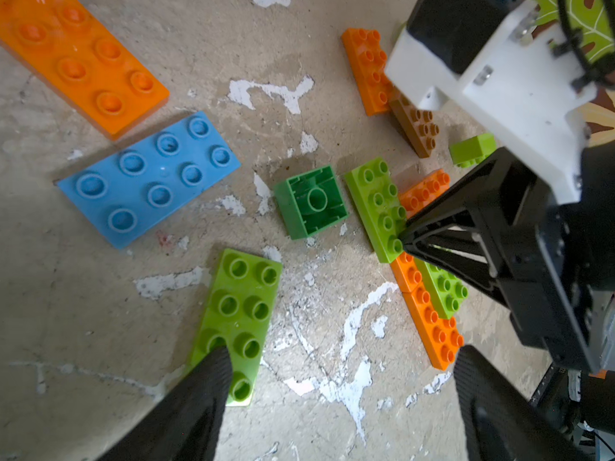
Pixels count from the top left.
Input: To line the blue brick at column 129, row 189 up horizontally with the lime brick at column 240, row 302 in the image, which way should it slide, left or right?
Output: right
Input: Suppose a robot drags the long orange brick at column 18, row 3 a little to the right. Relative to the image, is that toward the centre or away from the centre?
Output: toward the centre
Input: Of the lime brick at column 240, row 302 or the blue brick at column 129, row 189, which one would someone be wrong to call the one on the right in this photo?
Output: the blue brick
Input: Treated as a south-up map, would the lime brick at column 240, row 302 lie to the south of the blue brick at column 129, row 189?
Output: no
